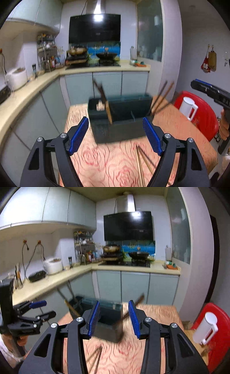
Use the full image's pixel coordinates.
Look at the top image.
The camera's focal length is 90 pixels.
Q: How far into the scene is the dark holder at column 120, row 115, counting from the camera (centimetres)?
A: 29.1 centimetres
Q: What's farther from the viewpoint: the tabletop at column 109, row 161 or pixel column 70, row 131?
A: The tabletop at column 109, row 161
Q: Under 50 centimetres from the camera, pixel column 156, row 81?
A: Nope
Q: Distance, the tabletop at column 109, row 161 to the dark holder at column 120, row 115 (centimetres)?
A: 16.5 centimetres
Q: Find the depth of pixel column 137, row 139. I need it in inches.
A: 12.3 inches
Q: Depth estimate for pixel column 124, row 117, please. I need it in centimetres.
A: 29.9 centimetres
